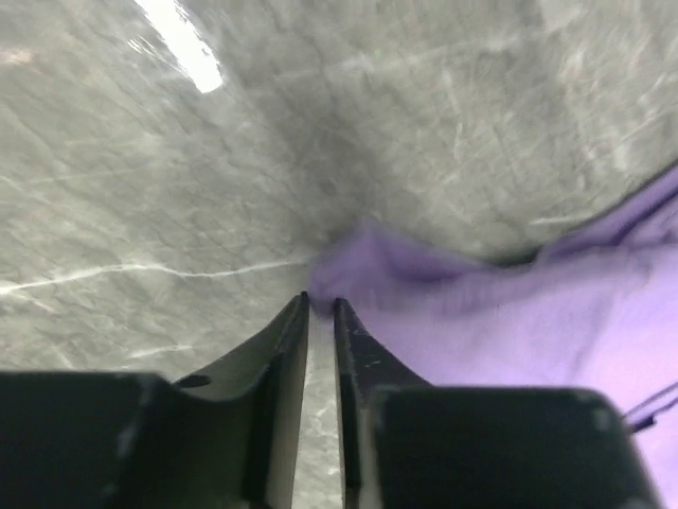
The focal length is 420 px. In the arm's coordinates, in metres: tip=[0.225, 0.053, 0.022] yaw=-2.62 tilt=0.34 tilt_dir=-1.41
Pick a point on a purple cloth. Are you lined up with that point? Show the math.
Purple cloth: at (585, 317)
Going straight down, the gripper lands at: (318, 283)
Offset right in the image: about 0.110 m
Offset up in the image: about -0.017 m
Image right, in the arm's axes = (cos(yaw), sin(yaw)) = (cos(-2.62), sin(-2.62)) = (-0.867, -0.498)
Image up, in the arm's axes = (-sin(yaw), cos(yaw)) = (0.498, -0.867)
Move = offset right * image right + offset up * image up = 0.110 * (-0.867, -0.498) + (-0.017) * (0.498, -0.867) = (-0.104, -0.040) m
New position = tip + move = (0.225, 0.053) + (-0.104, -0.040) = (0.121, 0.013) m
Distance to move = sqrt((-0.104)^2 + (-0.040)^2) = 0.111 m
Lined up (within 0.02 m)? 0.111 >= 0.02, so no
